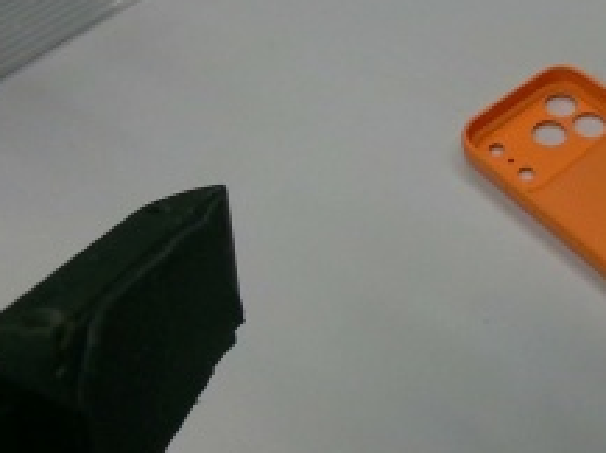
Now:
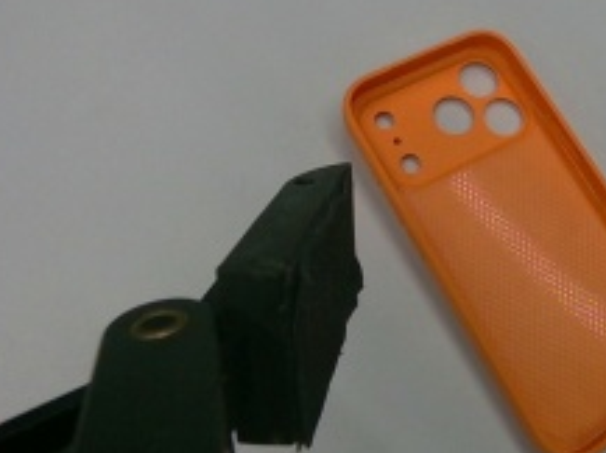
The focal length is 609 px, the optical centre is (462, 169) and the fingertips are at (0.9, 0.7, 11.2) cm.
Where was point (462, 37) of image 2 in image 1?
[538, 75]
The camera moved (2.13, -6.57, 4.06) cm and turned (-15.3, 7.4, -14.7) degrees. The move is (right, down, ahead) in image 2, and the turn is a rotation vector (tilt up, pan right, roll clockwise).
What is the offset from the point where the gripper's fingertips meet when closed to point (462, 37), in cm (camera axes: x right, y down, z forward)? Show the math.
In image 1: (538, 75)
Lens distortion: small
With the camera's turn undone = (538, 75) rotated by (15.3, -7.4, 14.7) degrees = (507, -85)
Shift in y = -85 − 37 = -122 px
Pixels from centre = -85 − 169 = -254 px
Depth = (focal length × move down − pixels from centre × move ahead) ÷ shift = (609 × (-6.57) − (-254) × 4.06) ÷ (-122) = (-4001.13 − (-1031.24)) ÷ (-122) = -2969.89 ÷ (-122) = 24.3 cm
Right of the camera = (x − centre x) × depth ÷ focal length = (462 − 462) × 24.3 ÷ 609 = 0.0 cm
Down from the camera = (y − centre y) × depth ÷ focal length = (37 − 169) × 24.3 ÷ 609 = -5.3 cm
Offset = (right, down, depth) − fingertips = (0.0, -5.3, 24.3) − (0.9, 0.7, 11.2) = (-0.9, -6.0, 13.1) cm
If I closed now, would that point be between the fingertips? no
